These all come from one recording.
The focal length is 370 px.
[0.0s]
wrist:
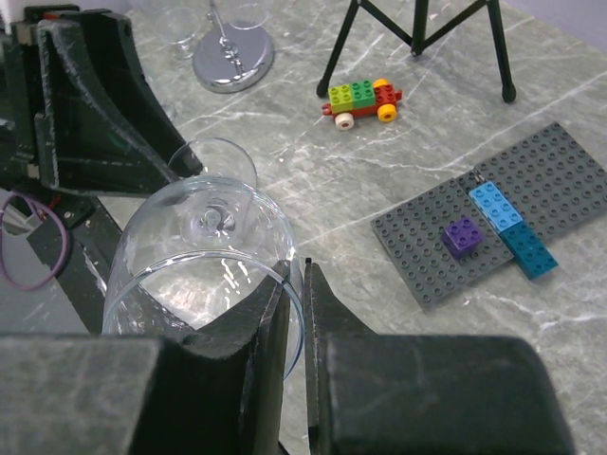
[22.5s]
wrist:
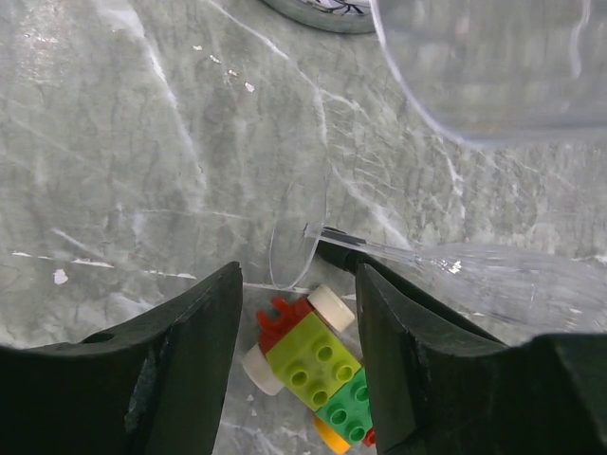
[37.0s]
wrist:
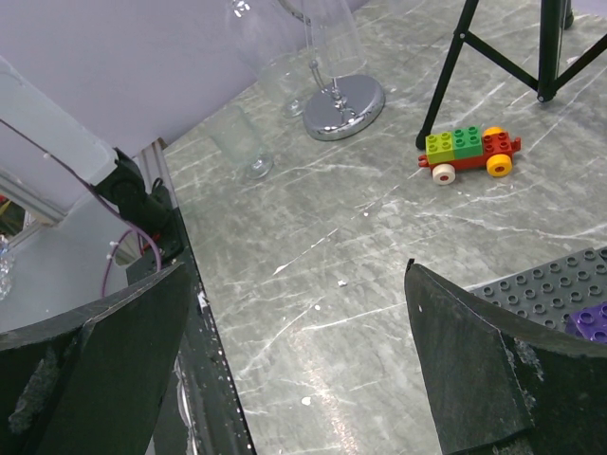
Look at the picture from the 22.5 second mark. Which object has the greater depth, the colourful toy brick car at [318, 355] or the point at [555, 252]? The point at [555, 252] lies farther out.
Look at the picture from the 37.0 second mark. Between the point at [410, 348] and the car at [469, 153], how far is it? Looks like 24.1 cm.
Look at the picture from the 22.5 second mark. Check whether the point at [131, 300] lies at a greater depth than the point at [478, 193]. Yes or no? no
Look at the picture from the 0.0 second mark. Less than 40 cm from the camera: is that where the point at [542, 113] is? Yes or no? no
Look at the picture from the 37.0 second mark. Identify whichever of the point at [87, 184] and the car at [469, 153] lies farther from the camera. The point at [87, 184] is more distant.
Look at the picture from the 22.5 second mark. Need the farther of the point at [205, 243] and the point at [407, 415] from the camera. The point at [205, 243] is deeper.
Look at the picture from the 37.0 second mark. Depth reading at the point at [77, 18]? Roughly 68.9 cm.
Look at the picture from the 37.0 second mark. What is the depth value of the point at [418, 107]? Depth: 58.4 cm.
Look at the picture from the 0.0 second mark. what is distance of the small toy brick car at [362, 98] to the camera Roughly 53.2 cm.
